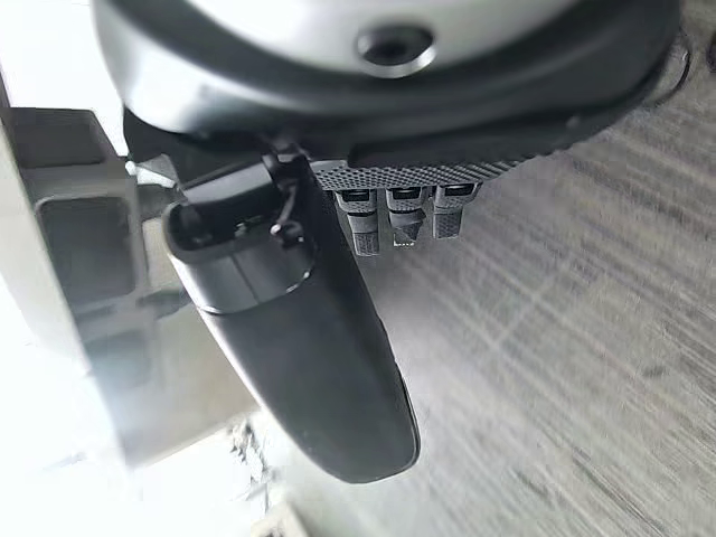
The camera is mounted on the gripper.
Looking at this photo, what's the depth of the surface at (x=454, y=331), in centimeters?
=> 87 cm
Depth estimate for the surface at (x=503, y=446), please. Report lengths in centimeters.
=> 85 cm
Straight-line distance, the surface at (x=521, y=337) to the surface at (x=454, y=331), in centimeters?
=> 17 cm
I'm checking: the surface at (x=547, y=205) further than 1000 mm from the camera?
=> no
